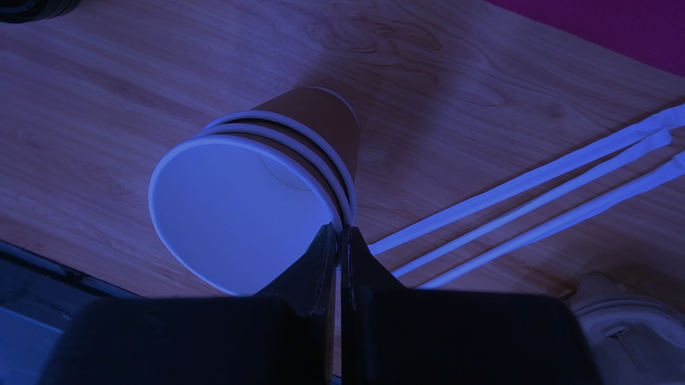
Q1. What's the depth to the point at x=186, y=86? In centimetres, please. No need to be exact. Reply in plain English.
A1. Looks like 25 cm.

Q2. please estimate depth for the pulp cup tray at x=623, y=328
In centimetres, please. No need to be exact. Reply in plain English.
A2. 27 cm, roughly.

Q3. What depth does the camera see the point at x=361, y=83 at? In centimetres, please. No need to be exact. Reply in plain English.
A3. Somewhere near 22 cm.

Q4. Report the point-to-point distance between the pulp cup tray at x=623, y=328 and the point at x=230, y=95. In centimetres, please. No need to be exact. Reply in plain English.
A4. Around 35 cm.

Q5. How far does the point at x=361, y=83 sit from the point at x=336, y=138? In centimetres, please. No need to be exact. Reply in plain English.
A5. Looks like 8 cm.

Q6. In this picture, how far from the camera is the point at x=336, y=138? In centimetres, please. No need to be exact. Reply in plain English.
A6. 16 cm.

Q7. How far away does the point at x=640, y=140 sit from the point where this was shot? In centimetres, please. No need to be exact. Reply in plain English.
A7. The depth is 20 cm.

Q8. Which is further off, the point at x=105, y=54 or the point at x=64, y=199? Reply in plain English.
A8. I'd go with the point at x=64, y=199.

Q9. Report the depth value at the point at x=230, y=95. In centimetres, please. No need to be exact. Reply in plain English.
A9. I'd estimate 25 cm.

